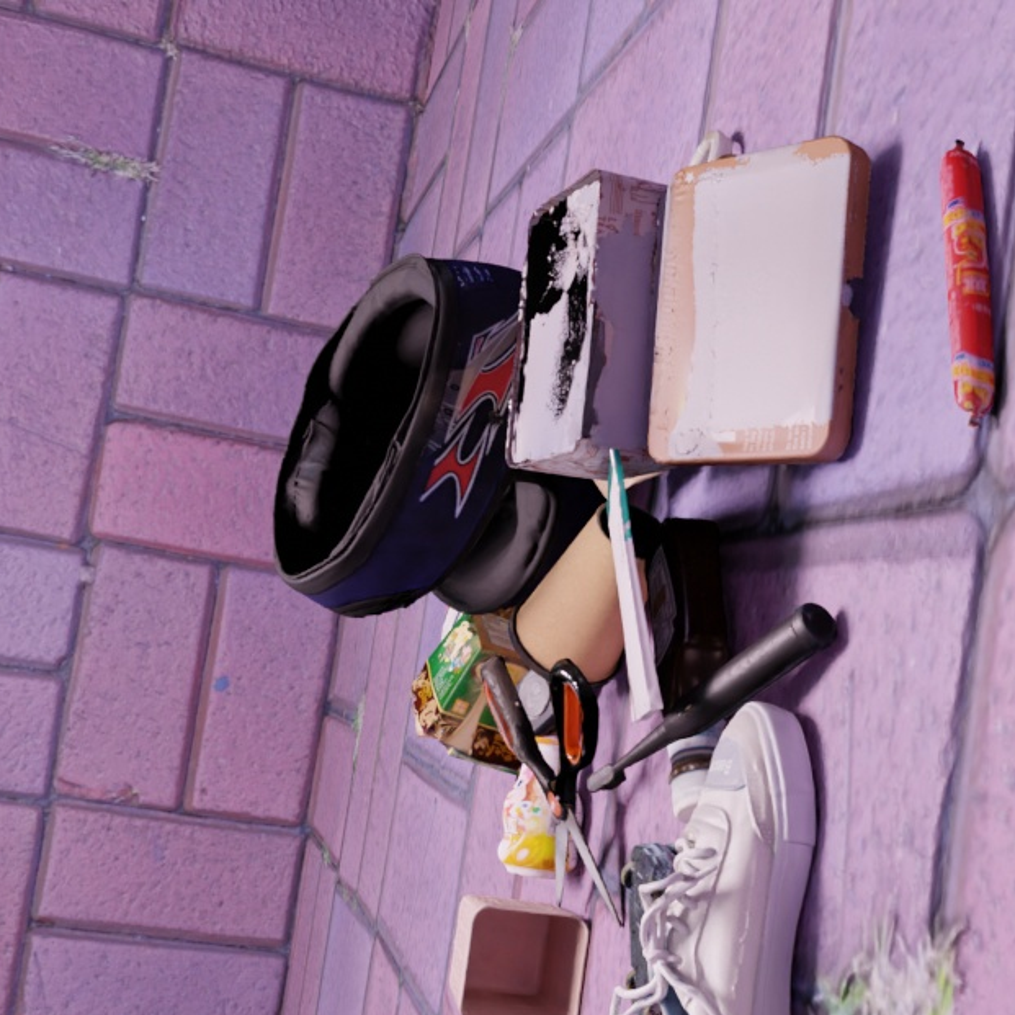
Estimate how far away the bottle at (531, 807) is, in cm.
118.1
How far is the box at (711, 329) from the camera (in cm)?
89.4
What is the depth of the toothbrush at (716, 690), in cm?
85.0
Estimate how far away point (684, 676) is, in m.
0.908
